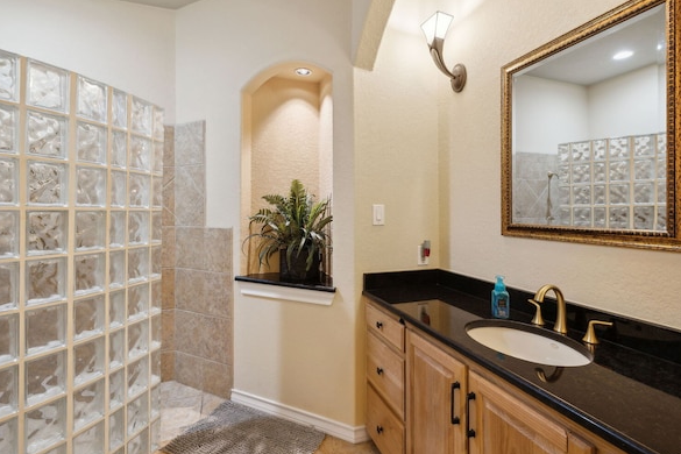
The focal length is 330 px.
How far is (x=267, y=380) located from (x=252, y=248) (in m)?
0.88

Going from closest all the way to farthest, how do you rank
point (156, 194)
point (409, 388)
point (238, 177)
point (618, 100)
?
point (618, 100), point (409, 388), point (156, 194), point (238, 177)

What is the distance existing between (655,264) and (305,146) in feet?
7.11

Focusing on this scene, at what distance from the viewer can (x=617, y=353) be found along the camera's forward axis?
3.47 feet

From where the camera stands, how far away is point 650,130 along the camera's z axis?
3.49 feet

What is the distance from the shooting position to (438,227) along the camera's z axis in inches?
82.6

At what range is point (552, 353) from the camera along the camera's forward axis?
47.6 inches

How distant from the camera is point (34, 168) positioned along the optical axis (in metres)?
1.23

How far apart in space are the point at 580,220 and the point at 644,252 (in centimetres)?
24

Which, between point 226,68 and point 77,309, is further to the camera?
point 226,68

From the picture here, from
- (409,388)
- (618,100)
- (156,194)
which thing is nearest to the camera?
(618,100)

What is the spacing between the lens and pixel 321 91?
2.61 meters

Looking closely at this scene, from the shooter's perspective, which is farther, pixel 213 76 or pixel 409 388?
pixel 213 76

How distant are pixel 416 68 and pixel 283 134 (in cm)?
108

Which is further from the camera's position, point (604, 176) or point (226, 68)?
point (226, 68)

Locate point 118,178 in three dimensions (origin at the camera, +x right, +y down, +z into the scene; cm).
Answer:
(-101, -22, 152)

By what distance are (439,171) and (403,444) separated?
1.47 meters

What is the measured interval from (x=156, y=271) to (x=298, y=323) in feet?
2.81

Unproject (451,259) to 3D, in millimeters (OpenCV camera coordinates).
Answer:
(666, 191, 2005)

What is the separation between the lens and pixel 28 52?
2244 millimetres

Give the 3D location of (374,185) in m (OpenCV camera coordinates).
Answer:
(0.20, -0.24, 1.94)

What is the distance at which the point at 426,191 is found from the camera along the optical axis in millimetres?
2063

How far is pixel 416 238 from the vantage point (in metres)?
2.04
